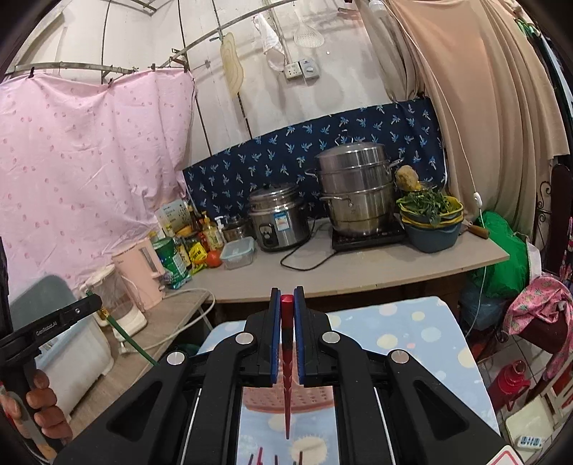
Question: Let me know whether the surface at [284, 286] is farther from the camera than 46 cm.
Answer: yes

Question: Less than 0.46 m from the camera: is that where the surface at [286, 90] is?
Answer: no

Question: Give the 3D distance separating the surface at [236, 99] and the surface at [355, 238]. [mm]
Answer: 1028 mm

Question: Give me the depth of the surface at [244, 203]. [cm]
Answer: 125.2 cm

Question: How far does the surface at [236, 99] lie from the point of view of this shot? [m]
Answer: 1.086 m

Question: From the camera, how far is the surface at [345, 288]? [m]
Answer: 0.609 m

